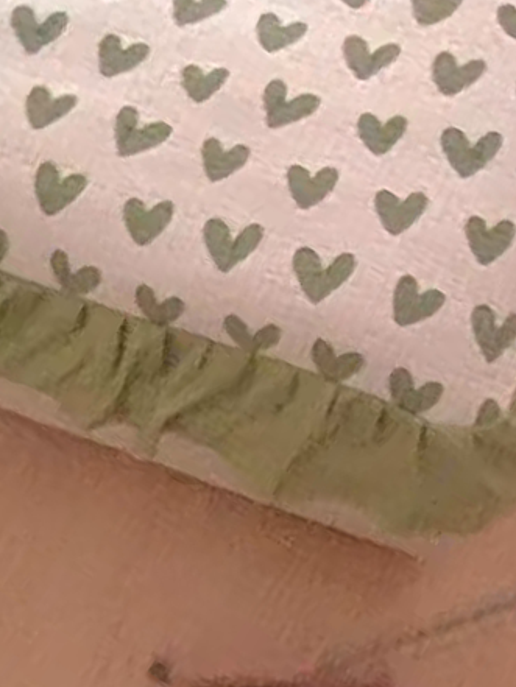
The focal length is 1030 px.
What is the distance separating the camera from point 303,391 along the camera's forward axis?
970 millimetres

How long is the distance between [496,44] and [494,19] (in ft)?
0.105

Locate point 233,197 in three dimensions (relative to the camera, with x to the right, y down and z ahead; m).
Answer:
(-0.023, -0.131, 0.957)

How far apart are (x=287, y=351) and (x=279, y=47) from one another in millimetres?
296

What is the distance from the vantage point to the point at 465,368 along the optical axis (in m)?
0.931

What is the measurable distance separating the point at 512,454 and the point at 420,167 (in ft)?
0.896

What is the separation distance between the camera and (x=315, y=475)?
40.73 inches

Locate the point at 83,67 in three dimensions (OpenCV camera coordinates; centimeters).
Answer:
(-16.6, -25.9, 100.6)

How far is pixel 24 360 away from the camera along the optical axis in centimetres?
107.0

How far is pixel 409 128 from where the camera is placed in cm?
97.6

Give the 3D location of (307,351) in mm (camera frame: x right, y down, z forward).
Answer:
(45, 8, 940)

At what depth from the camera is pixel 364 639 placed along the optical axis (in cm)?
127.7

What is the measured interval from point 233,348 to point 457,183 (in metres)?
0.251

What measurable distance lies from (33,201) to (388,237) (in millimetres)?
327

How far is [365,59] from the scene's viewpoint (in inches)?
39.61

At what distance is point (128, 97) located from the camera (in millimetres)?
996

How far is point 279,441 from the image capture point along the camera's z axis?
102.6 centimetres

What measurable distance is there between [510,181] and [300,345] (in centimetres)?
24.2
